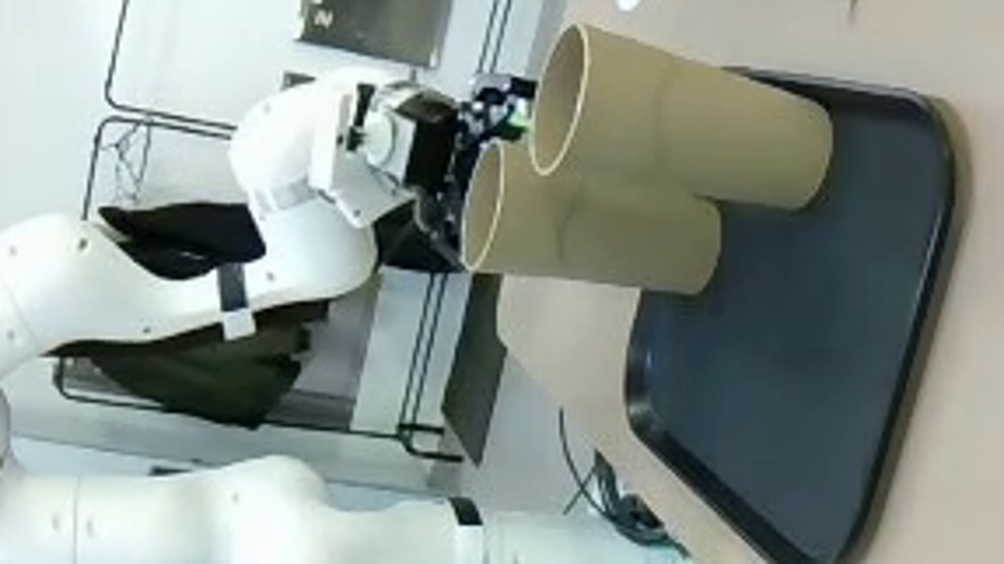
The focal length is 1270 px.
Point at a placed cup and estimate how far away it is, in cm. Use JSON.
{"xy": [631, 110], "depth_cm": 65.6}
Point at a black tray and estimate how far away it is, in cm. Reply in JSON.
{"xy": [771, 380], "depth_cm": 74.6}
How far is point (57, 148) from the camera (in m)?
4.077
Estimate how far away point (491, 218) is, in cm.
76.9
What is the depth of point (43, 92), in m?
4.020
